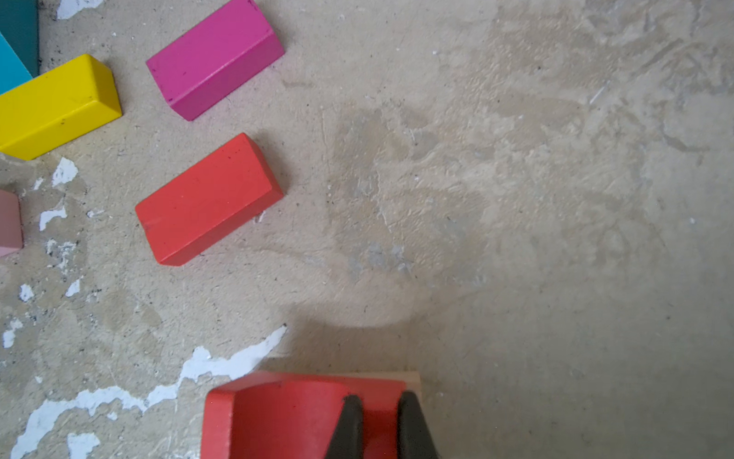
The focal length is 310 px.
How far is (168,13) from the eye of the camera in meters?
0.18

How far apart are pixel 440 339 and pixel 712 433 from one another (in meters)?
0.11

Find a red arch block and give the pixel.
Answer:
[268, 431]

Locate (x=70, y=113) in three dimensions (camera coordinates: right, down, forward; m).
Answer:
(-0.146, -0.054, 0.159)

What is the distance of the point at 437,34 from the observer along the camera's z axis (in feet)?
0.51

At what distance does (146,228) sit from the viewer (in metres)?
0.14

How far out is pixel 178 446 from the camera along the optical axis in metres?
0.14

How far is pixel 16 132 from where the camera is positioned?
0.528ft

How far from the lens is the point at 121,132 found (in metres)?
0.17

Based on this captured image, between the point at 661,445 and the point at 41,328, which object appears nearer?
the point at 661,445

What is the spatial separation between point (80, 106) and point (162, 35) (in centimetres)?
5.6

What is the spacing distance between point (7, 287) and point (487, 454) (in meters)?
0.24

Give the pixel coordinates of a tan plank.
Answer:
(411, 378)

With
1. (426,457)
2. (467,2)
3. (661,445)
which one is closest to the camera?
(426,457)

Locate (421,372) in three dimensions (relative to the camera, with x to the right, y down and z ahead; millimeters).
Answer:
(23, 57, 131)

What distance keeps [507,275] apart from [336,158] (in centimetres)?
9.3

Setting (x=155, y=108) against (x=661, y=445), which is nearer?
(x=661, y=445)

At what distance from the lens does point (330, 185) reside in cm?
15.1

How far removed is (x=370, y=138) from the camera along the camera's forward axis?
5.98 inches
